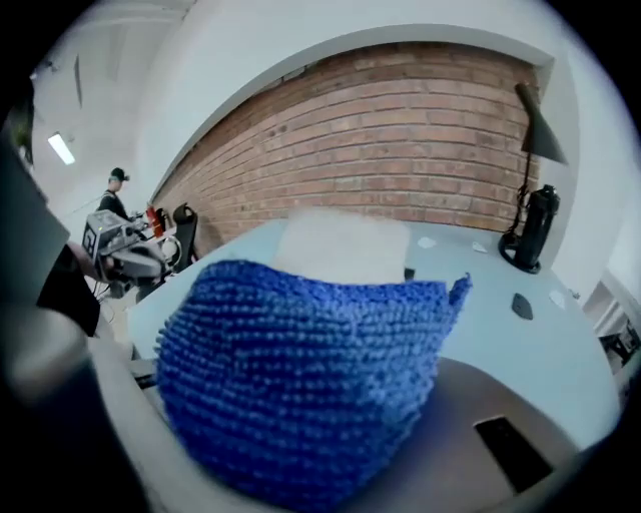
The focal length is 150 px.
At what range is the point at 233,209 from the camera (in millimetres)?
999

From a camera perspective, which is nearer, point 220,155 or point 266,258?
point 266,258

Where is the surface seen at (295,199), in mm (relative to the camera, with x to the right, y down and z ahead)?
(-127, -275, 731)

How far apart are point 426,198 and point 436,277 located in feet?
1.168

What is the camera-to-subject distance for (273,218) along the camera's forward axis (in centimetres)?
85.3

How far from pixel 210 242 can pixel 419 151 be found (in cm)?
191.3

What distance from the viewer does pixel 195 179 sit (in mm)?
1076

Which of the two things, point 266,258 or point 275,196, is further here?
point 275,196

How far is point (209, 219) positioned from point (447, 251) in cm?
171.3

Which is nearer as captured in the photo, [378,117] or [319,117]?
[378,117]

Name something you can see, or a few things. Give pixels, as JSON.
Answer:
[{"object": "lamp", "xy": [542, 138]}, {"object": "cloth", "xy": [300, 371]}]

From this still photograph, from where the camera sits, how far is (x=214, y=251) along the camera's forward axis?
1.791 ft

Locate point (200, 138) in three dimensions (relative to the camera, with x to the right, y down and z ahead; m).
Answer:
(-0.931, -0.896, 0.810)

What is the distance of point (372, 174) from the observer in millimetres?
524

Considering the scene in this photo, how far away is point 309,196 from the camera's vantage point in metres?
0.689

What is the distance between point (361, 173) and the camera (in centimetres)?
54.0

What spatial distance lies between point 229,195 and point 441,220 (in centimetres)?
124.2

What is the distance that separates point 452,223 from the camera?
465mm
